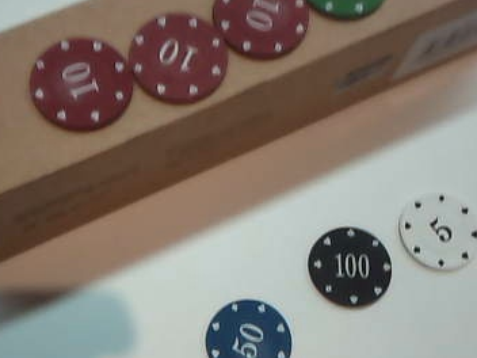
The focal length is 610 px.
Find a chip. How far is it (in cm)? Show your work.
Position in the image: (247, 339)
Edges: (205, 343), (292, 343)
Apparent span = 292 - 205 = 87 px
Real span ≈ 3.9 cm
Distance from the camera = focal length * real span / apparent span = 610 * 3.9 / 87 = 27.3 cm
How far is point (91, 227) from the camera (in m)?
0.290
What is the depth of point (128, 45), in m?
0.241
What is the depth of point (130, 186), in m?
0.273
